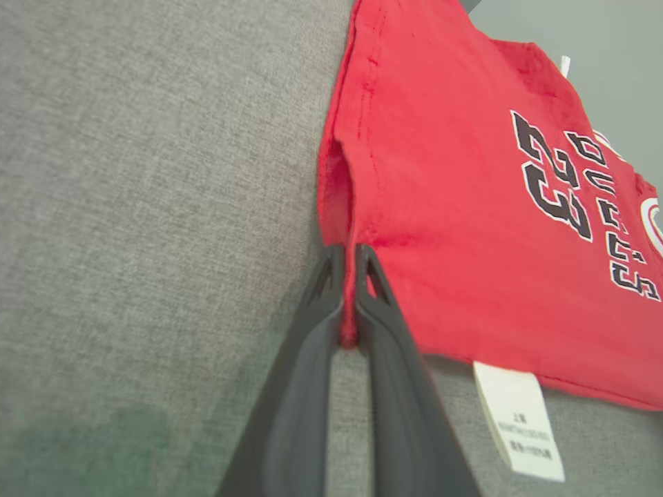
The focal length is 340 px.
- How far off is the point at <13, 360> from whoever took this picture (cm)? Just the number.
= 8.0
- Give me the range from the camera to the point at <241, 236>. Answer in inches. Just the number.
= 4.5
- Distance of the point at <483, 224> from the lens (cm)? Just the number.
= 17.7
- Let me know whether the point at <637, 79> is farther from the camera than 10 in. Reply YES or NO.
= YES
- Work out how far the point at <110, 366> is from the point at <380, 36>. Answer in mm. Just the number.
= 206
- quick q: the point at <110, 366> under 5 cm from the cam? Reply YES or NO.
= NO
